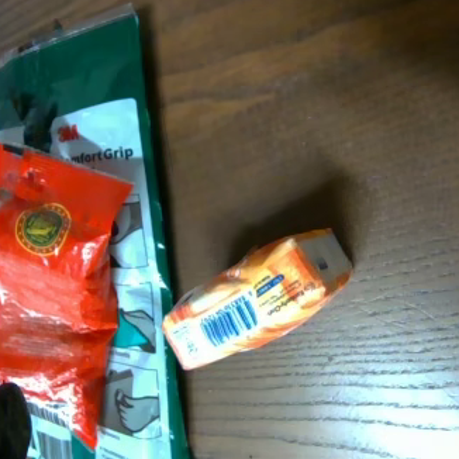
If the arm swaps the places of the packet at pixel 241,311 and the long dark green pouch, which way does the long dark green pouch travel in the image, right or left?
right

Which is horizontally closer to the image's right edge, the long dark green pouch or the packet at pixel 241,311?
the packet

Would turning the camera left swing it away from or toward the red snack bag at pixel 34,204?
toward

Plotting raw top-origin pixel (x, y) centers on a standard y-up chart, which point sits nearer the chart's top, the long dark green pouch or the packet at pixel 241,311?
the packet

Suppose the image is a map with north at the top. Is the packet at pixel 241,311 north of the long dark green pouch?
no

